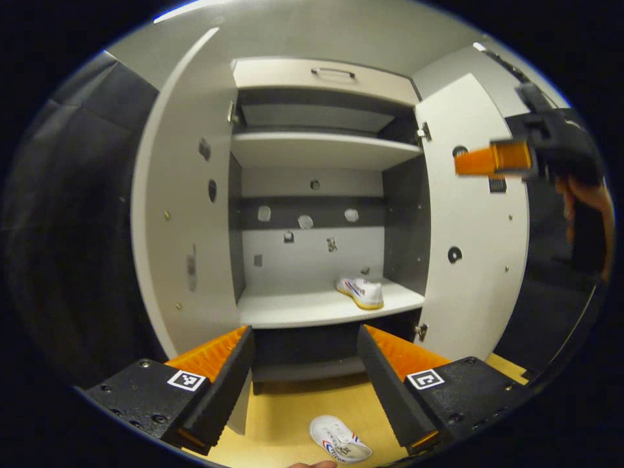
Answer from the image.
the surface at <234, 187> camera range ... 47 centimeters.
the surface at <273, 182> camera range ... 57 centimeters.
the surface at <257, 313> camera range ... 43 centimeters.
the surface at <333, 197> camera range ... 60 centimeters.
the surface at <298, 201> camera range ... 59 centimeters.
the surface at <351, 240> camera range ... 63 centimeters.
